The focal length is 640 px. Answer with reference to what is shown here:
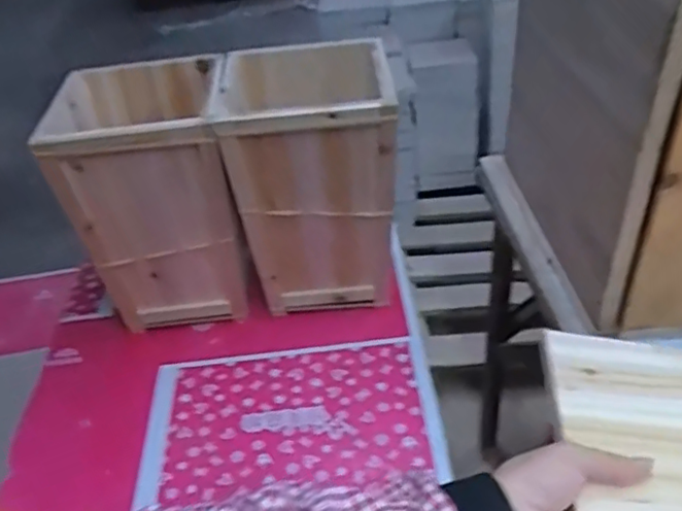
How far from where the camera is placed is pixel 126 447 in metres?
0.952

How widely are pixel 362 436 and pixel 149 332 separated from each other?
0.422m

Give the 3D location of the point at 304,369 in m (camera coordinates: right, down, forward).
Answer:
(-0.057, 0.179, 1.002)

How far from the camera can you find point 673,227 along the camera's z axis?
1.794 feet

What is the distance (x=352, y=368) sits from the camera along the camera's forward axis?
992 mm

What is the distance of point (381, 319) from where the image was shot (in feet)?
3.431

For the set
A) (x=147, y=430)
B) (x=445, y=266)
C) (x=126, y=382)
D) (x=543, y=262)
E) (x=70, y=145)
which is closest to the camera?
(x=543, y=262)

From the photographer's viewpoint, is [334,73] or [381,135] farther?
[334,73]

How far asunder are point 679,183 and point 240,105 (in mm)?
644

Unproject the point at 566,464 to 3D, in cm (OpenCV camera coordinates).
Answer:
(15.3, 14.1, 43.2)

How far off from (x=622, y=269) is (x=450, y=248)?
1.183 m

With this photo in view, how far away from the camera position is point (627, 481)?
446 mm

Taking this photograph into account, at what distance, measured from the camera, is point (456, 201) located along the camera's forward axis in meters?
1.837

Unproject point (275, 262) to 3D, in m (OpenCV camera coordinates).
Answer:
(-0.104, 0.011, 1.011)

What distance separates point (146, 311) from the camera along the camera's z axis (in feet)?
3.542

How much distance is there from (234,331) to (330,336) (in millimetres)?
161

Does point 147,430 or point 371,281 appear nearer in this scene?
point 147,430

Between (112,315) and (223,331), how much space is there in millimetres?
222

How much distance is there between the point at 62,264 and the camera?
5.692 ft

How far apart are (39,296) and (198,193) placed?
92.5 cm

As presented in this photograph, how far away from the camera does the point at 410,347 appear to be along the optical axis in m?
1.001

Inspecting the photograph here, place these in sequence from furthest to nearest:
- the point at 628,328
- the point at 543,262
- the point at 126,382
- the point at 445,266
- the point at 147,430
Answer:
the point at 445,266
the point at 126,382
the point at 147,430
the point at 543,262
the point at 628,328
